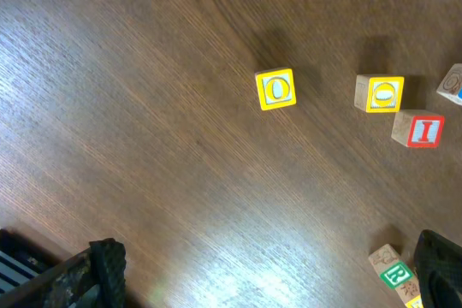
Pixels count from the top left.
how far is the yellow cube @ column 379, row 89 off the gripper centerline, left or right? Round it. right 10 centimeters
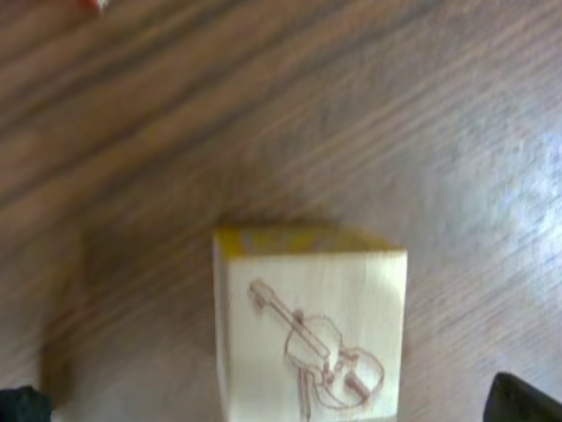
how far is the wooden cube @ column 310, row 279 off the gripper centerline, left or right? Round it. right 1 centimeter
